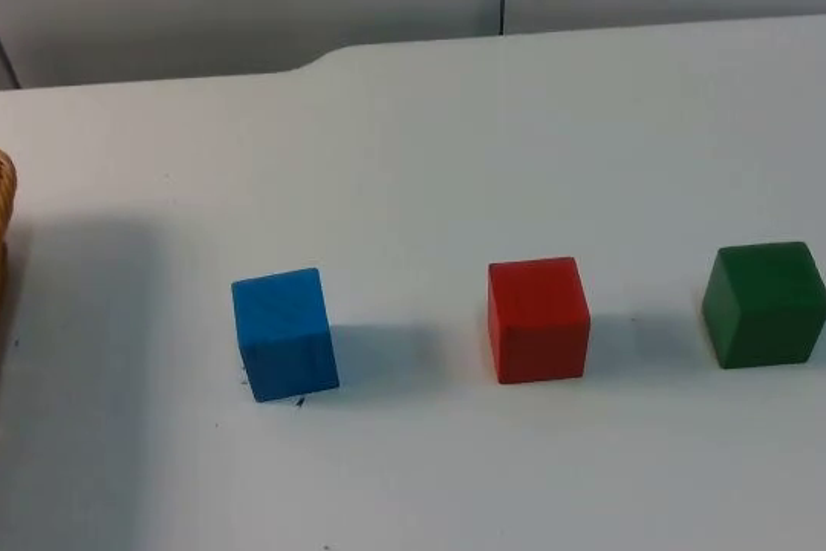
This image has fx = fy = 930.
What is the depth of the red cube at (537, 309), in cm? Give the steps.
True size ~ 6.6 cm
Edge pixels: (533, 261), (544, 380)
Size in pixels = sqrt((544 - 533)**2 + (380 - 261)**2) = 120 px
Distance from the camera = focal length * true size / size in pixels = 930 * 6.6 / 120 = 51.1 cm
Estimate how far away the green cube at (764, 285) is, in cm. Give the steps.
True size ~ 6.6 cm
Edge pixels: (761, 243), (771, 364)
Size in pixels = sqrt((771 - 761)**2 + (364 - 243)**2) = 121 px
Distance from the camera = focal length * true size / size in pixels = 930 * 6.6 / 121 = 50.7 cm
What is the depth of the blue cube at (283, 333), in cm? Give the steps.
True size ~ 6.8 cm
Edge pixels: (272, 274), (295, 396)
Size in pixels = sqrt((295 - 272)**2 + (396 - 274)**2) = 124 px
Distance from the camera = focal length * true size / size in pixels = 930 * 6.8 / 124 = 51.0 cm
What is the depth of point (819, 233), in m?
0.584
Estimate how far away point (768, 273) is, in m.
0.496
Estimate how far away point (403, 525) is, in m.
0.470
